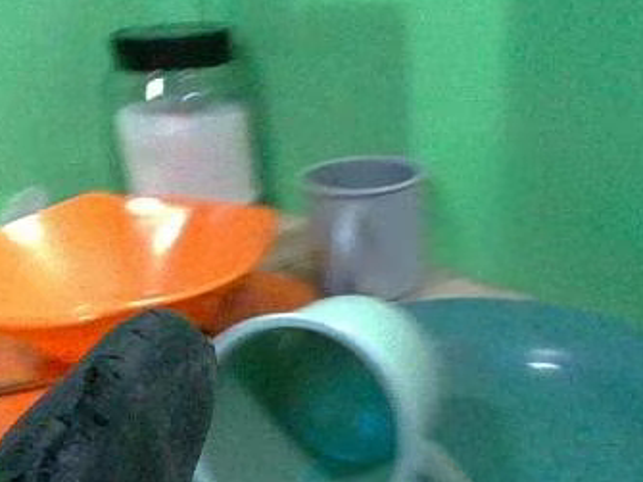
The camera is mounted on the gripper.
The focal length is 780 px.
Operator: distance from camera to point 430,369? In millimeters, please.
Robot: Looks like 287 millimeters.
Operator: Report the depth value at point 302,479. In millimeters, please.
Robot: 289 millimeters from the camera.
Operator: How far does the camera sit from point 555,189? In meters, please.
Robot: It's 0.418 meters away.
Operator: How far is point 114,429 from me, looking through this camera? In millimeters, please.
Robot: Close to 73 millimeters.
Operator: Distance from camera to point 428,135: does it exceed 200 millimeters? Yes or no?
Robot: yes
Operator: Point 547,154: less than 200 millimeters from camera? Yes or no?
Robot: no
